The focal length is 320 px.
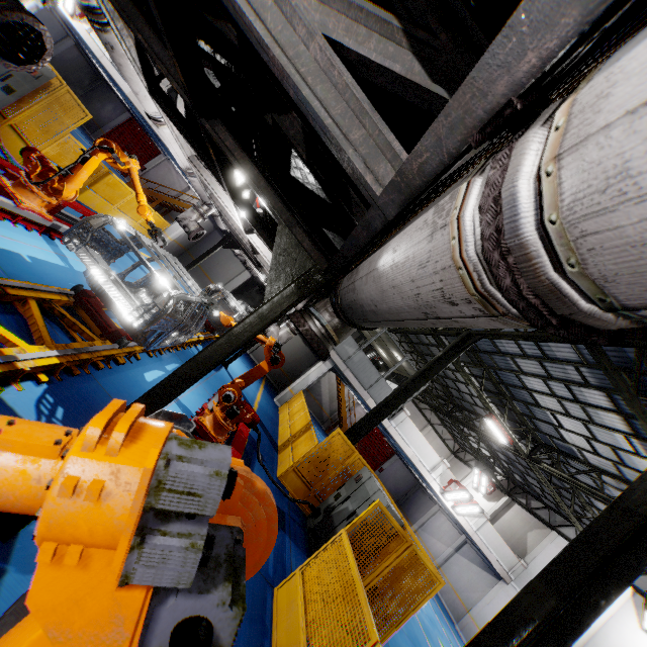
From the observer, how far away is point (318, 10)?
4.21ft

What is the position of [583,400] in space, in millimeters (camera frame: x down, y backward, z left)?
(2604, -10891, -8764)

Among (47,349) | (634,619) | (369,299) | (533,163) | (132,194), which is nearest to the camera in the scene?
(533,163)

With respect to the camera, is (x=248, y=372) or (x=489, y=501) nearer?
(x=248, y=372)

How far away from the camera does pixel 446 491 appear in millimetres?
17938

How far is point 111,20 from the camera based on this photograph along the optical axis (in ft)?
12.6

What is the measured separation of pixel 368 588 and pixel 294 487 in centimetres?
416

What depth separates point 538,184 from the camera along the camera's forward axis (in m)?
0.56

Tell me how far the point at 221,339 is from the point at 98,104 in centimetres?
3576

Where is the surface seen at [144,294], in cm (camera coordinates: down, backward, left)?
(-74, -834, 462)

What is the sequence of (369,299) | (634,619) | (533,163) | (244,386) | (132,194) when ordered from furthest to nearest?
(634,619) > (132,194) > (244,386) > (369,299) > (533,163)

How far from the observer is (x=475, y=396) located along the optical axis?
19.0 meters

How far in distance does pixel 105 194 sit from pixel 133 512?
14.3 meters

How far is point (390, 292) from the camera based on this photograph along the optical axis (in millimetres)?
1375

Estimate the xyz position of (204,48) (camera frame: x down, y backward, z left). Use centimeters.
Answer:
(-217, -255, 94)

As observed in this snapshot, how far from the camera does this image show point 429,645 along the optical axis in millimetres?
11109

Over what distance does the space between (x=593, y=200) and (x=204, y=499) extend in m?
0.80

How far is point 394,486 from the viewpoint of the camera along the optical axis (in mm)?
30375

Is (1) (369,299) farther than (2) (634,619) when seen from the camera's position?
No

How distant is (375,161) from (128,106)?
2791 centimetres

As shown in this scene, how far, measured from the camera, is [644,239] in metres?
0.43

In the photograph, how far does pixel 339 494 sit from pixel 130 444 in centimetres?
947

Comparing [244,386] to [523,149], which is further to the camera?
[244,386]
